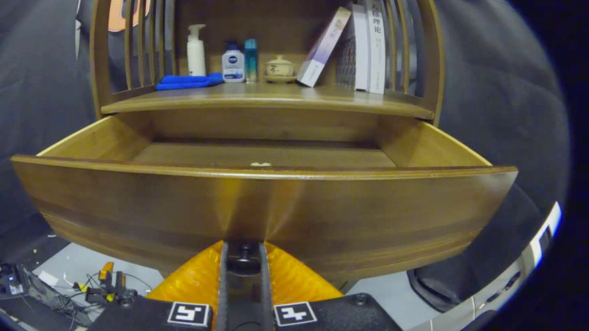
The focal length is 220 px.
**Tell me the distance from the viewpoint to the surface at <406, 111>. Use metres. A rough figure will do. Tell me briefly.**
I'd say 0.29m.

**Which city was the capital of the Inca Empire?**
Cusco

**From this vantage point, how far off is the point at <242, 254> in metres? A rough figure will do. Tell me briefly.**
Maybe 0.12m.

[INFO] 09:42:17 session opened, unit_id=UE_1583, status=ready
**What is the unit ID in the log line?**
The unit ID is UE_1583.

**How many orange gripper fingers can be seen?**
There are two orange gripper fingers.

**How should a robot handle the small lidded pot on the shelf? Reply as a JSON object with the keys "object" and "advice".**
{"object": "small lidded pot", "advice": "Grip it gently around the body, keep it upright so the lid stays on, and set it down softly."}

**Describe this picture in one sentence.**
A gripper with orange fingers is in front of an open, curved wooden drawer, with a shelf above it holding bottles, a blue cloth, a small lidded pot and some upright boxes or books.

**Depth reading at the surface at <188, 190> in metres? A rough figure will do. Tell me briefly.**
0.11m, roughly.

